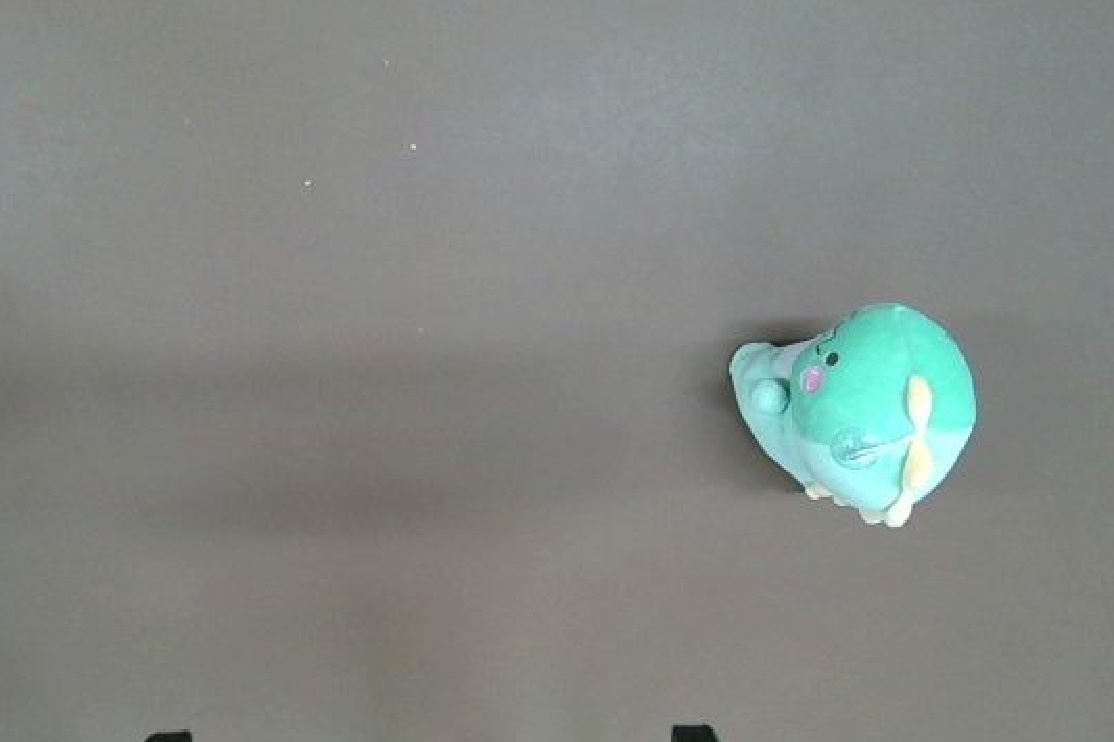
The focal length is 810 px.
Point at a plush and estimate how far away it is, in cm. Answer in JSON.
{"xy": [862, 408], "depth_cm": 46.3}
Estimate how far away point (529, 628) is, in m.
0.698
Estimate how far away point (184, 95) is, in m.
0.589
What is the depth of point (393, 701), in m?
0.724
